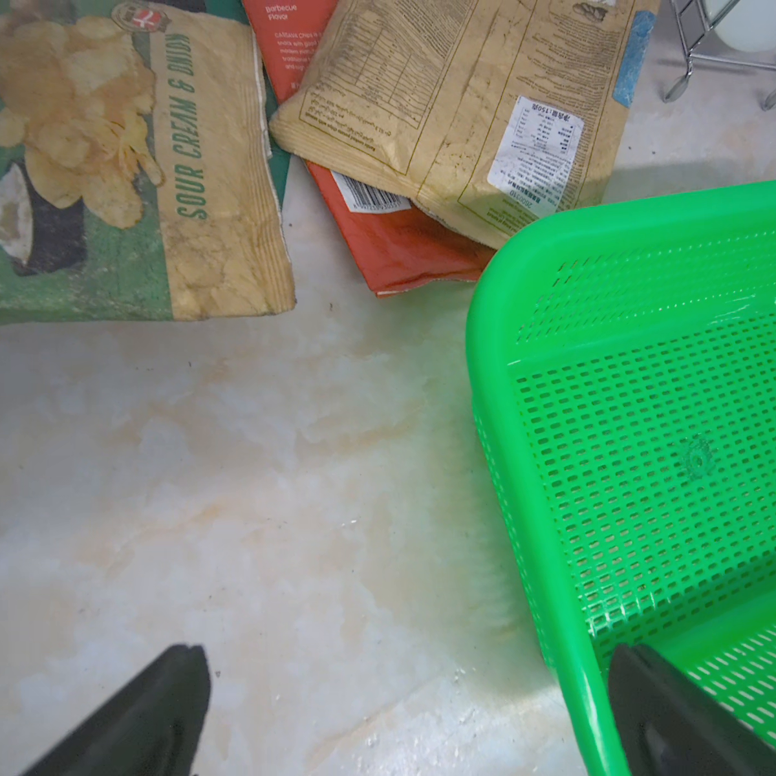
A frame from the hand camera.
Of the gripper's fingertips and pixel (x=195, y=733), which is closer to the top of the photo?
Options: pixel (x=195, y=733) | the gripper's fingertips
the gripper's fingertips
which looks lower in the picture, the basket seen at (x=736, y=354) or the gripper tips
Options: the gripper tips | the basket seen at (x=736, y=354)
the gripper tips
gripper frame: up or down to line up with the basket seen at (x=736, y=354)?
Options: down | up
down
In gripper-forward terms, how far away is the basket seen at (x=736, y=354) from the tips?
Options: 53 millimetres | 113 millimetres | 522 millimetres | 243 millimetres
243 millimetres
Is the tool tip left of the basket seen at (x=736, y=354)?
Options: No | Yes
Yes
